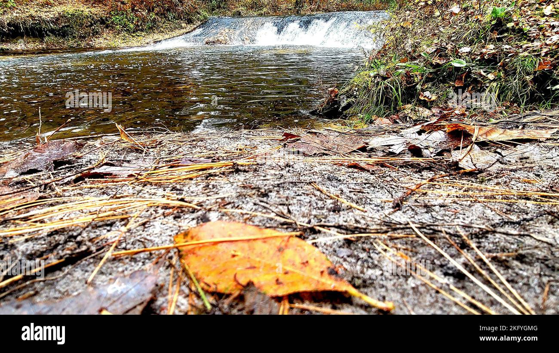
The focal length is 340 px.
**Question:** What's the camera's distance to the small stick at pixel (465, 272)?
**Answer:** Around 11.2 centimeters

